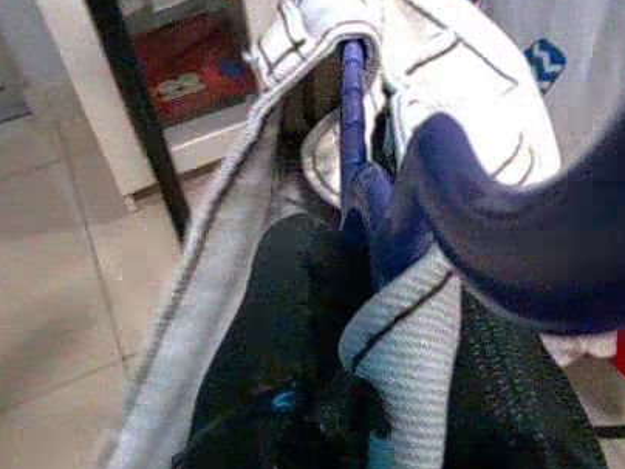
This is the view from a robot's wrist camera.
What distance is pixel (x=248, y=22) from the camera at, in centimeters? 98.6
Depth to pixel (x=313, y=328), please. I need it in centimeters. 6.5
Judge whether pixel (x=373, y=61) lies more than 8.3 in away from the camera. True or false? False
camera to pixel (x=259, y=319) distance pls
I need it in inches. 2.6
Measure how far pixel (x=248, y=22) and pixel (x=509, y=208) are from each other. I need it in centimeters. 99.2
